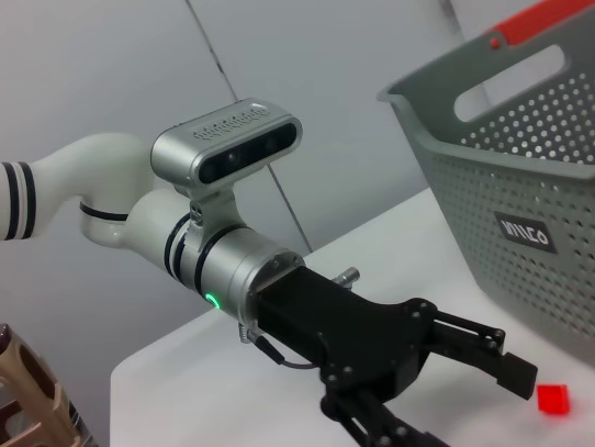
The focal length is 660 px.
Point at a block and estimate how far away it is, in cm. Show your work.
Pixel: (551, 399)
Opposite edges: (553, 383), (553, 416)
Size in pixels = 416 - 383 = 33 px
Real size: about 1.9 cm
Depth = focal length * real size / size in pixels = 660 * 1.9 / 33 = 38.0 cm
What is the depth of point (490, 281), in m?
0.522
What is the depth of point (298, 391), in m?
0.567
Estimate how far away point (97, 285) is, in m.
0.886
